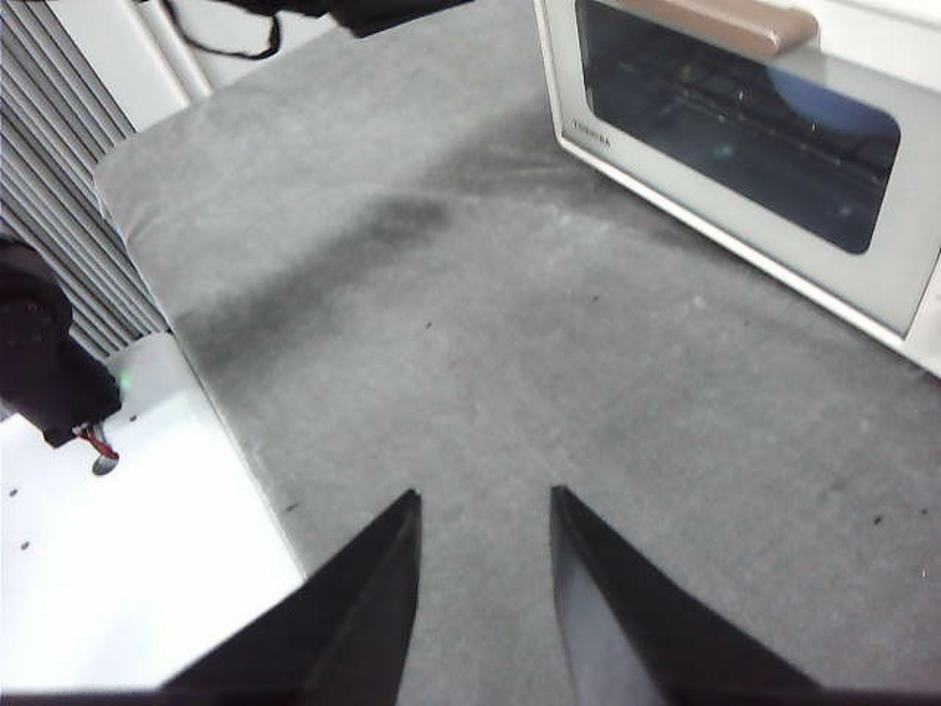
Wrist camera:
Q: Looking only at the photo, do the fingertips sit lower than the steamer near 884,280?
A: Yes.
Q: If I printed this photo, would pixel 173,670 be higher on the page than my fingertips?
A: No.
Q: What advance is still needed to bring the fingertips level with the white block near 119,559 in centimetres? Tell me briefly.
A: Close to 23.9 cm.
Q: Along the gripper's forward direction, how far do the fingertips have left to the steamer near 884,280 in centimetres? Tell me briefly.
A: Approximately 23.0 cm.
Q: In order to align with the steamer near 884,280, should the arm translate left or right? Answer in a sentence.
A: It's right for the steamer near 884,280.
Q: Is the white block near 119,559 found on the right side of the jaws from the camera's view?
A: no
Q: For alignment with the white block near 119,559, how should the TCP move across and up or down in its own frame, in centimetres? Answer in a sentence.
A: Shift 22.8 cm left and 20.2 cm down.
